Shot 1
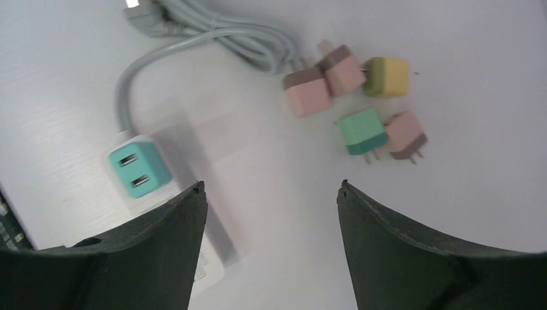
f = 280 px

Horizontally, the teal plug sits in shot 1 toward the left.
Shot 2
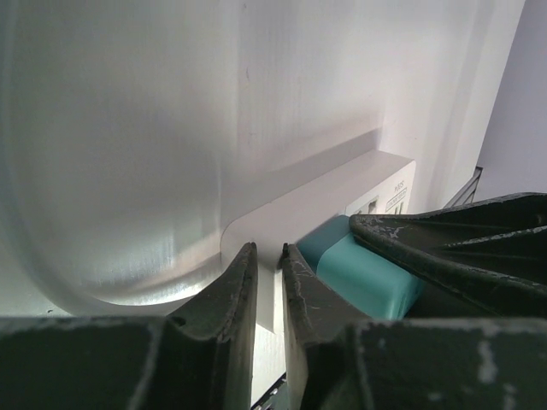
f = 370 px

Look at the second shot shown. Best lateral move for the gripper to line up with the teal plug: right.
